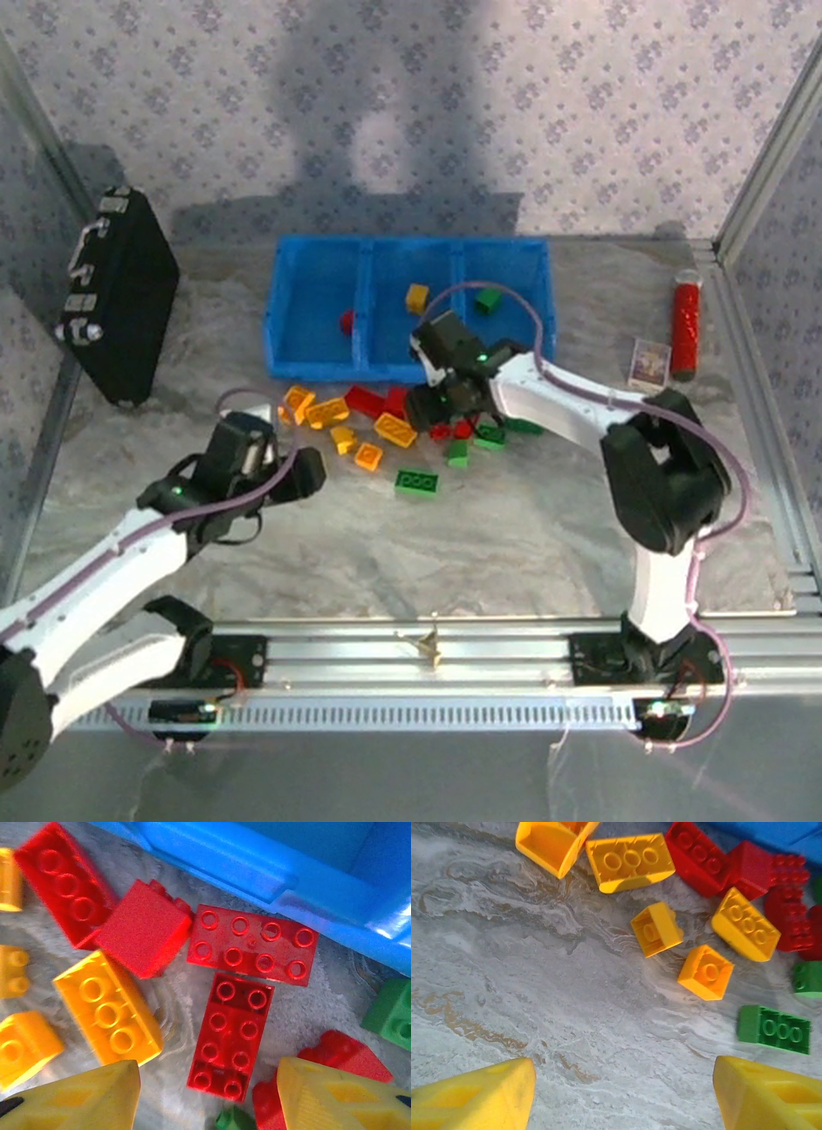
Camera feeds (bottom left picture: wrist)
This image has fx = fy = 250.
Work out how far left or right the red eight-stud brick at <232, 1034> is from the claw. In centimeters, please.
1.3 centimeters right, more or less.
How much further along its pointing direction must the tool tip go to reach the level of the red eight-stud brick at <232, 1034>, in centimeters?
Around 3.5 centimeters to go.
